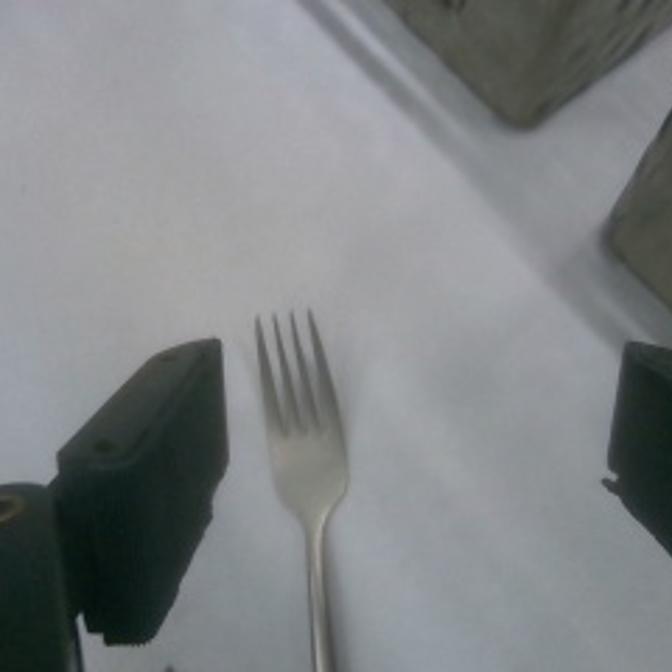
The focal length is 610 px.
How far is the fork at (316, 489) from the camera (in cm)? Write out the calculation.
Physical size ≈ 2.1 cm
Opposite edges: (278, 496), (344, 485)
Apparent size = sqrt((344 - 278)^2 + (496 - 485)^2) = 67 px
Distance from the camera = focal length * physical size / apparent size = 610 * 2.1 / 67 = 19.1 cm
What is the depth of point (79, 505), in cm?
6.7
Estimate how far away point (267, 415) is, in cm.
20.0
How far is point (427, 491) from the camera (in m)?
0.190
